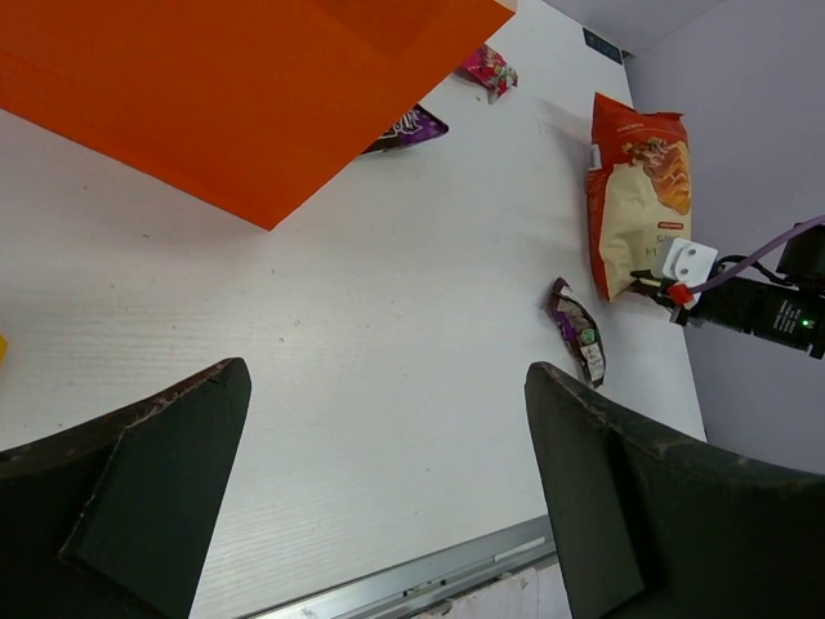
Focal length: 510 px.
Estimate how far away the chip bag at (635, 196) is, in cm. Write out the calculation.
Real size ≈ 12.6 cm
Edge pixels: (588, 196), (690, 196)
Size in pixels = 690 − 588 = 102 px
Depth = focal length × real size / size in pixels = 510 × 12.6 / 102 = 63.0 cm
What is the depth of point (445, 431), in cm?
47.2
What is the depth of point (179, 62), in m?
0.25
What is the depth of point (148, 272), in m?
0.35
